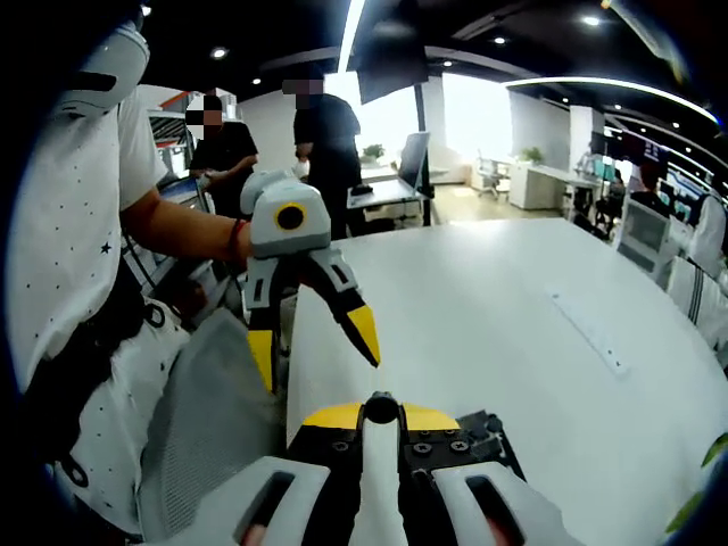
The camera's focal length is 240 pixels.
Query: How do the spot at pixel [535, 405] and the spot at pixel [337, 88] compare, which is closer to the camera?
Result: The spot at pixel [535, 405].
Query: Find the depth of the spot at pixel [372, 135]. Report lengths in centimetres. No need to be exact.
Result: 366 cm.
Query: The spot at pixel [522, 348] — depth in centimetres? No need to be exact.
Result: 37 cm.
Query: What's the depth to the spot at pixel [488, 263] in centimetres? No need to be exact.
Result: 61 cm.
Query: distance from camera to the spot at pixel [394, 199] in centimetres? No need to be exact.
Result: 84 cm.
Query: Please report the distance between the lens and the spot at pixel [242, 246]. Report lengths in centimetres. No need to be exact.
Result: 27 cm.
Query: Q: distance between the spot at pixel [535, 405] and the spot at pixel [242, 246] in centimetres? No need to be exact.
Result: 47 cm.
